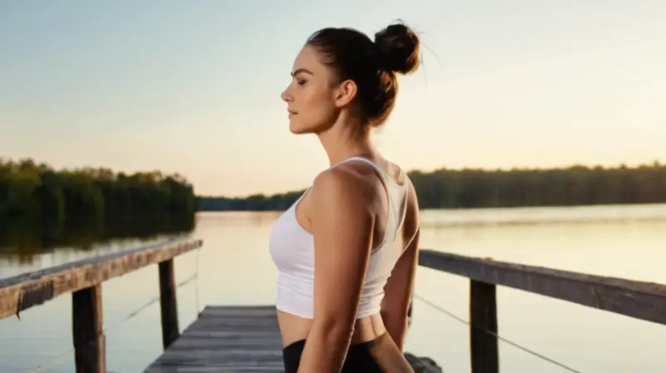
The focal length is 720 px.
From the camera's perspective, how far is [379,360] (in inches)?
56.9

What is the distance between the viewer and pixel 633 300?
2209mm

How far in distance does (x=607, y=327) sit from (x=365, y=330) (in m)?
21.7

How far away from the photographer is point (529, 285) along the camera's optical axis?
303 cm

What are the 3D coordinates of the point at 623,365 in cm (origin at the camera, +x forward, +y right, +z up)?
(1700, 692, -424)

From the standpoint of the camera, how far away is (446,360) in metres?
16.1

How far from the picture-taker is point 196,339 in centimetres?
557

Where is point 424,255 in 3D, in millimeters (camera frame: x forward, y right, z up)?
(4809, 613, -462)

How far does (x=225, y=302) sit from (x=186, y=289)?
177 inches

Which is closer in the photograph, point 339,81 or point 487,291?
point 339,81

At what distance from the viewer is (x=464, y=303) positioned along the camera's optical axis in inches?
987

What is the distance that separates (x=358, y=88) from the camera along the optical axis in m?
1.45

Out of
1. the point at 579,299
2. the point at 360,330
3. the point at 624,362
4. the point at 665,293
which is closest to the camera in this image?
the point at 360,330

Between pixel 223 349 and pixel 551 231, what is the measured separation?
66.3 metres

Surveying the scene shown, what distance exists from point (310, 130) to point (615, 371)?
17.3 metres

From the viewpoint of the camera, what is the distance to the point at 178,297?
89.8 ft

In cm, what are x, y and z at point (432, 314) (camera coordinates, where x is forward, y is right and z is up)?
(2311, 321, -413)

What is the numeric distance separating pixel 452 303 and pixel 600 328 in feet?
17.6

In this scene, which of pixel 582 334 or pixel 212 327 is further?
pixel 582 334

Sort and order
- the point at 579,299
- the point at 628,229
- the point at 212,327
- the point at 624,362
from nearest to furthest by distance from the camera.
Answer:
the point at 579,299 < the point at 212,327 < the point at 624,362 < the point at 628,229

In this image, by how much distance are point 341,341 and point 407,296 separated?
0.50 meters

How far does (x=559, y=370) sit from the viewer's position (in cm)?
1688

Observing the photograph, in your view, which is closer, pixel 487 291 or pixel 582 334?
pixel 487 291
